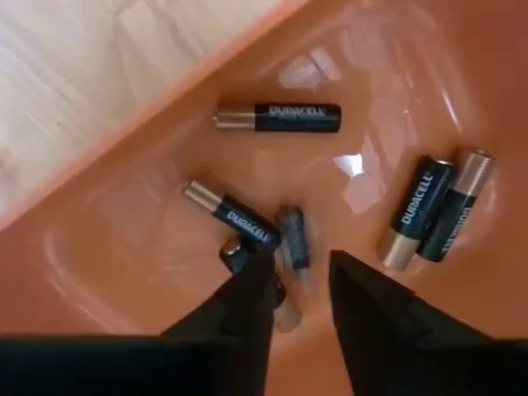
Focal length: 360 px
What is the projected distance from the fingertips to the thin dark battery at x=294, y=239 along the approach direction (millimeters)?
Approximately 33 millimeters.
